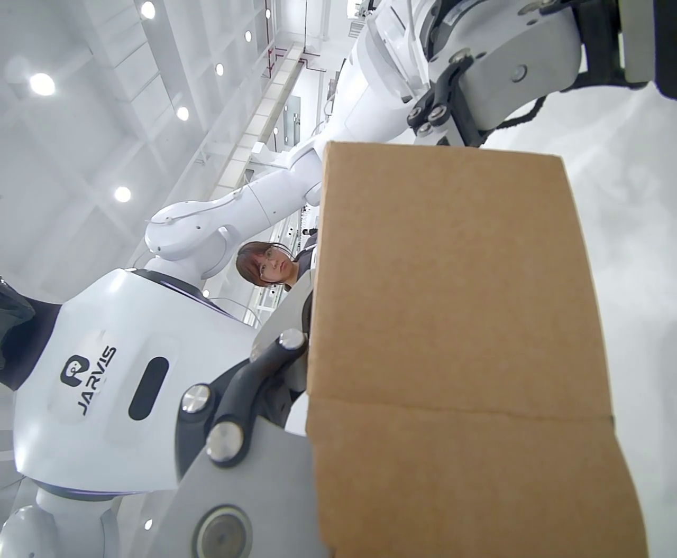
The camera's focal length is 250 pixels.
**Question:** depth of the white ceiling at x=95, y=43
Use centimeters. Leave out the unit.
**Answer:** 308.3

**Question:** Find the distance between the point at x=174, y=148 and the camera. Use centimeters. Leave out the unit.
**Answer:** 451.6

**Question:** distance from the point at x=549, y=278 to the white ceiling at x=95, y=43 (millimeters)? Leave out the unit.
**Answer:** 5409

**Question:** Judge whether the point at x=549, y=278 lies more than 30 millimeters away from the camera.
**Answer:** yep

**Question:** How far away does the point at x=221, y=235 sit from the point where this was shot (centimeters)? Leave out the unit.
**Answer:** 43.9

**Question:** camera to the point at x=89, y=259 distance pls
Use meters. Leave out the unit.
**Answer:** 3.588

